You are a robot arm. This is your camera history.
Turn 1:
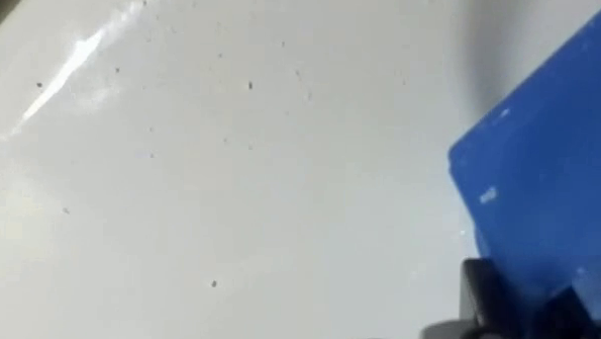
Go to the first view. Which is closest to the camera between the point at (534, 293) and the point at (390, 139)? the point at (534, 293)
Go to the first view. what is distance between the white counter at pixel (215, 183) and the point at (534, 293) 10.9 cm
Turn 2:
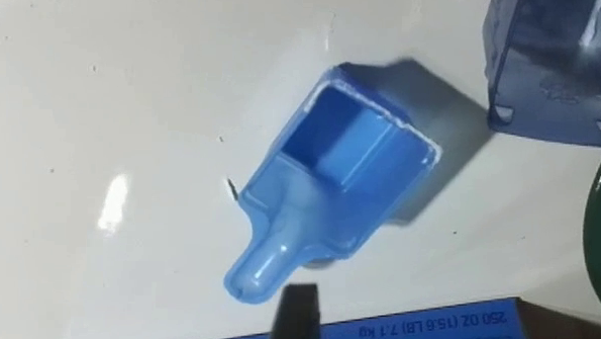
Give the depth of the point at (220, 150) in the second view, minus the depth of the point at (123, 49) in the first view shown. 15.5 cm
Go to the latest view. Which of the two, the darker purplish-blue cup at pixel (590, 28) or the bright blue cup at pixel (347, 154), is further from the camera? the bright blue cup
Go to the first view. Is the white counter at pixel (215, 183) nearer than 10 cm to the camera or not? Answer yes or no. no
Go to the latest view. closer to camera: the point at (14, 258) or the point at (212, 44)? the point at (212, 44)
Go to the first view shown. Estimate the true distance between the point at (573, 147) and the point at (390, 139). 6.4 cm
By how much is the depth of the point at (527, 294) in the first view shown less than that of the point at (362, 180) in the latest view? 22.6 cm
